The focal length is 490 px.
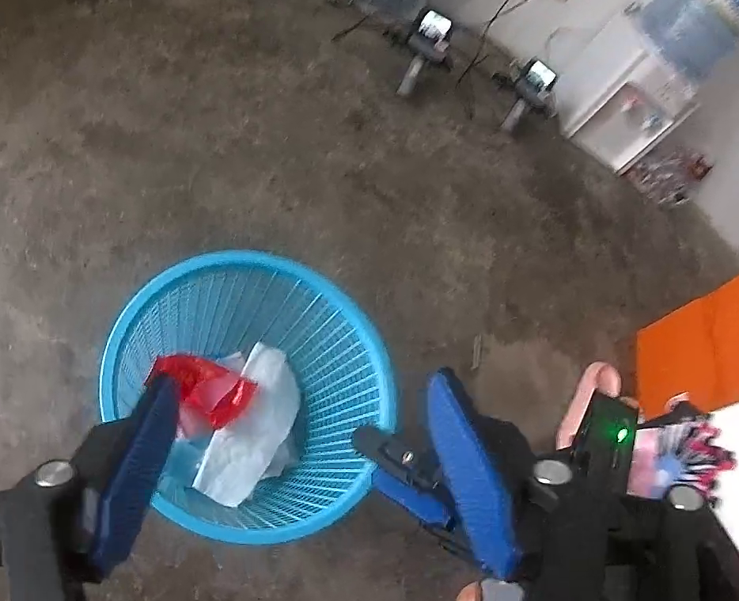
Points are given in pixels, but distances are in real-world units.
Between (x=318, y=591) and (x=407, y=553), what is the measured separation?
136mm

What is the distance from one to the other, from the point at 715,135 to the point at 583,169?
0.635 m

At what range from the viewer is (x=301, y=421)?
1.819ft

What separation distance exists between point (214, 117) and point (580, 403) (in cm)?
83.6

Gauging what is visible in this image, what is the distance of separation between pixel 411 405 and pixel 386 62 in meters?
0.768

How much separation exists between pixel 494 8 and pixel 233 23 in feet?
2.669

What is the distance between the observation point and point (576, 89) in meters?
1.246

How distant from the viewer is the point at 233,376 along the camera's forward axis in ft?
1.639

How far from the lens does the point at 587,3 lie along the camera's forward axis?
3.736 ft

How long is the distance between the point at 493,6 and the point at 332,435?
4.310 ft

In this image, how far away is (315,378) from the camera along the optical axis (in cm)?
53.0

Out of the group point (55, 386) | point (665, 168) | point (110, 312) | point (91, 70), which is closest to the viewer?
point (55, 386)

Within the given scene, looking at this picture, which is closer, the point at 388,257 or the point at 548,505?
the point at 548,505

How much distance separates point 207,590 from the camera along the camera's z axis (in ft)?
1.597

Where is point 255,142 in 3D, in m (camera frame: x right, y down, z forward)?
(-0.189, -0.264, 0.771)

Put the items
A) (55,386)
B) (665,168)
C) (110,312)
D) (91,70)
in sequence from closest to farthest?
1. (55,386)
2. (110,312)
3. (91,70)
4. (665,168)

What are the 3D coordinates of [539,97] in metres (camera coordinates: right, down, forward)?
(0.434, -0.487, 1.084)

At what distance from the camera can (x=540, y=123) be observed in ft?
3.999

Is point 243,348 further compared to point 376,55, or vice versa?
point 376,55

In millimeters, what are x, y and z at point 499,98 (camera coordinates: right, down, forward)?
(358, -523, 1184)

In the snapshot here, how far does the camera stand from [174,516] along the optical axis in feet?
1.059

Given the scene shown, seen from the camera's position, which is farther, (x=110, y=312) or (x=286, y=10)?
(x=286, y=10)

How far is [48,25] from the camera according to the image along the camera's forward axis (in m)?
0.674
